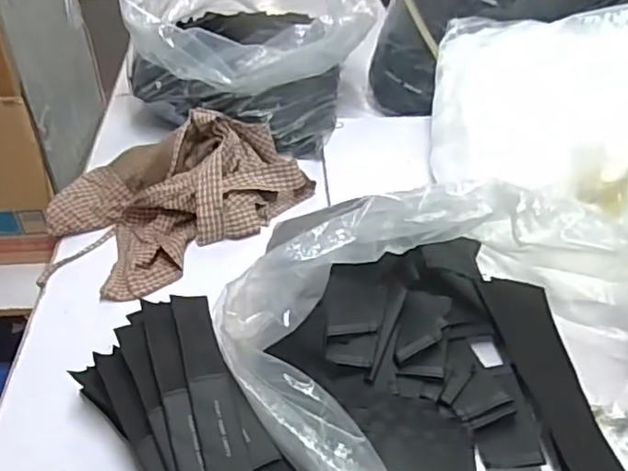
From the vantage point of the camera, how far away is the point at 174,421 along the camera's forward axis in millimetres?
515

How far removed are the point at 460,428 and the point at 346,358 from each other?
0.121 metres

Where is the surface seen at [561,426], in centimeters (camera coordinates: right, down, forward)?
(21.7, 17.4, 57.8)

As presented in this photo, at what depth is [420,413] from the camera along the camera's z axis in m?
0.570

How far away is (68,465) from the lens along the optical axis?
543 mm

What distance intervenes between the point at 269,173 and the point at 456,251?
0.962ft

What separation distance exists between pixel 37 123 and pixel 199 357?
1.465 feet

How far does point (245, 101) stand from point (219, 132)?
13.0 cm

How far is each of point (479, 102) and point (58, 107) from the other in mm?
591

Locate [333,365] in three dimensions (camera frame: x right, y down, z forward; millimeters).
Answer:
(16, 125, 582)

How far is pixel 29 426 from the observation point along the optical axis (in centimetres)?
57.3

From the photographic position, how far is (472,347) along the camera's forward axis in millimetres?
656

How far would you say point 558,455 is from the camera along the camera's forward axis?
0.563 meters

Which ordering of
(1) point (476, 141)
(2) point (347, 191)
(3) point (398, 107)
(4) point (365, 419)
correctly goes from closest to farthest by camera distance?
(4) point (365, 419)
(1) point (476, 141)
(2) point (347, 191)
(3) point (398, 107)

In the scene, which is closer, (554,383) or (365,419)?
(365,419)

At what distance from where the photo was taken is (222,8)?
1164 mm

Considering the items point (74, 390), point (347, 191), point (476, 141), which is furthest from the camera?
point (347, 191)

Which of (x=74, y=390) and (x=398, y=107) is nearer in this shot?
(x=74, y=390)

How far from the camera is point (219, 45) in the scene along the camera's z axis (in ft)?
3.088

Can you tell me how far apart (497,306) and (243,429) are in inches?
12.90

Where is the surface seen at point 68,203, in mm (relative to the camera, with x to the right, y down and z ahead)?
(-355, -47, 840)

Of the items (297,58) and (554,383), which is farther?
(297,58)

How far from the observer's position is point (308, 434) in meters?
0.508
